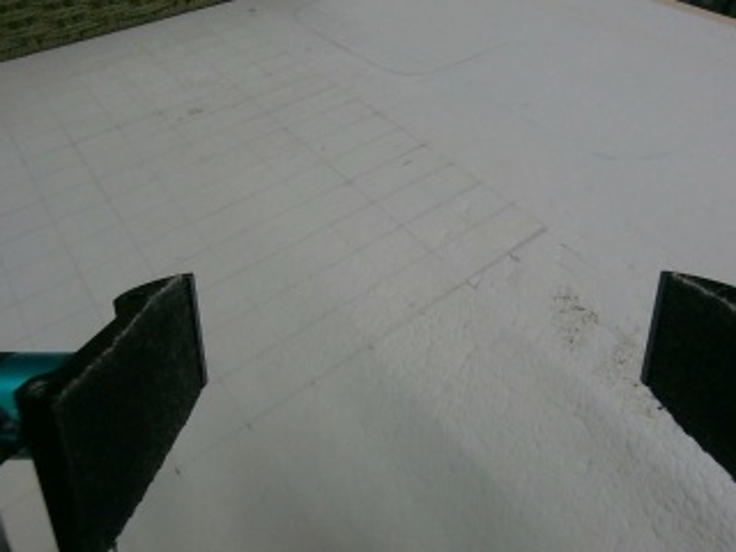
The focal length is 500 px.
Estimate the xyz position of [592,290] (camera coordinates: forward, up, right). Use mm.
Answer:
(189, -6, 85)

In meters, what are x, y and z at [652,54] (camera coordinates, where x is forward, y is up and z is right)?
(0.317, 0.142, 0.182)

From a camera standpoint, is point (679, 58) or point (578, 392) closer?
point (578, 392)

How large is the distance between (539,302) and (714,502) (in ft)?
0.259

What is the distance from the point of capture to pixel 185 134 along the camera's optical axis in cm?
26.6

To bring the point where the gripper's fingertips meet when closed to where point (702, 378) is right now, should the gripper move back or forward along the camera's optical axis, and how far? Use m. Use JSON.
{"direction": "back", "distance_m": 0.032}

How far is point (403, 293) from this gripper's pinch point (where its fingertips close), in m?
0.078

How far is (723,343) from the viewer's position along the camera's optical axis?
76mm

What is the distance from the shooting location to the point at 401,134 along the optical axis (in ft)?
0.856

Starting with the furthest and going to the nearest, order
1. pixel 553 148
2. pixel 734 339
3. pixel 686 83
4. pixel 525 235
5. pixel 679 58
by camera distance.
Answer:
pixel 679 58, pixel 686 83, pixel 553 148, pixel 525 235, pixel 734 339

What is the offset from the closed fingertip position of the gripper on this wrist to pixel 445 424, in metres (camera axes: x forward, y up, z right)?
(0.043, -0.040, 0.015)

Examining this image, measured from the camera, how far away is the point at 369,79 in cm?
30.1

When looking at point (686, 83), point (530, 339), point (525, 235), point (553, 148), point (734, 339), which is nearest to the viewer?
point (734, 339)

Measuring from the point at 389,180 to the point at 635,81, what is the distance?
17.4 centimetres

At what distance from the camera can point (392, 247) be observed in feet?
0.677

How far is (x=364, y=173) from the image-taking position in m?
0.240

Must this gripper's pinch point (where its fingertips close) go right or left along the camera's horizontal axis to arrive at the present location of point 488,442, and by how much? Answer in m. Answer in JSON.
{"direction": "right", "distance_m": 0.027}

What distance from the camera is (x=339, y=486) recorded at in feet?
0.470

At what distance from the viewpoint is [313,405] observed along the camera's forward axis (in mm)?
160

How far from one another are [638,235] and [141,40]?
337 mm

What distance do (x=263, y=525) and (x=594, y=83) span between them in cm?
29.0

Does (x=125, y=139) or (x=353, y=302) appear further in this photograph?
(x=125, y=139)

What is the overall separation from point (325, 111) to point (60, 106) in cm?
15.6

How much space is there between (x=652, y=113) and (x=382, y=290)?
0.193 meters

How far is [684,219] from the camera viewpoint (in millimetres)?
215

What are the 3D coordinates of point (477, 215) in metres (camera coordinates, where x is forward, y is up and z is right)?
(0.219, 0.027, 0.048)

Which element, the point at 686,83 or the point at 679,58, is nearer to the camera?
the point at 686,83
